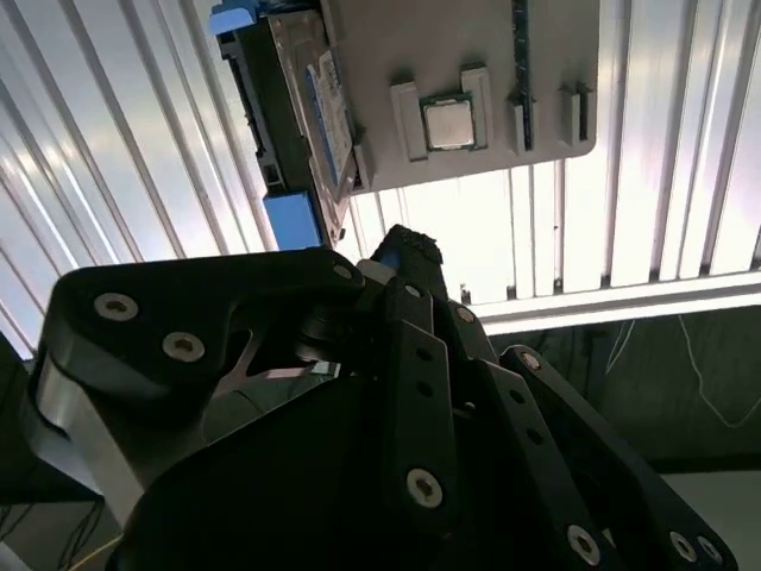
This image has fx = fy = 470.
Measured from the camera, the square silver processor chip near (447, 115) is 322 mm away.
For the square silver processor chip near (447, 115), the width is 31 mm.
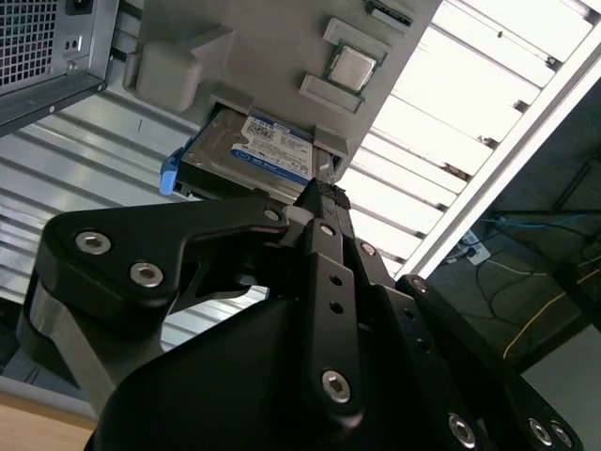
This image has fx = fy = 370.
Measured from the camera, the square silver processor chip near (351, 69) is 312 mm away.
